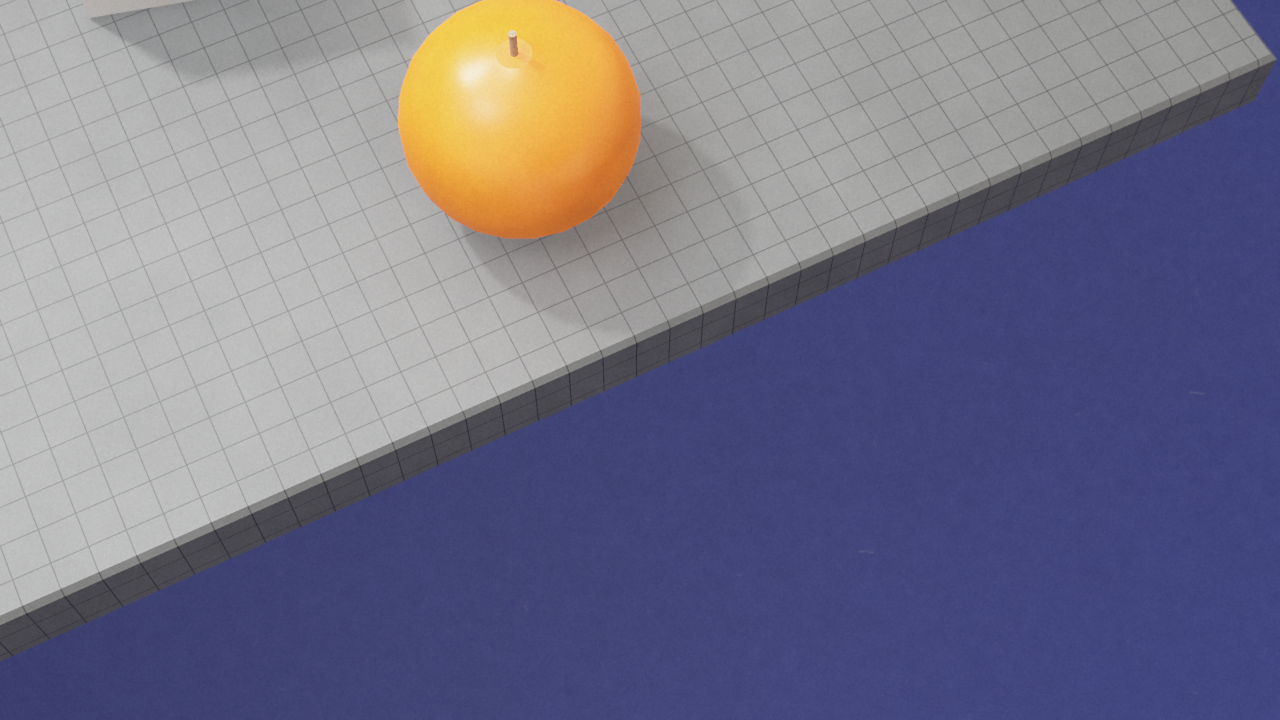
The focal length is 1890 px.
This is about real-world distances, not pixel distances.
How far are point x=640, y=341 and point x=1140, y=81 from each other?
Approximately 0.200 m.

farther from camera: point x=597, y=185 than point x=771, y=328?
no

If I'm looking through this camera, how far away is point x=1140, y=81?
0.656 m.

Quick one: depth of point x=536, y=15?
0.583 m from the camera.

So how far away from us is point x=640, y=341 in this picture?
It's roughly 0.614 m from the lens.

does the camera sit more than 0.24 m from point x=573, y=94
yes

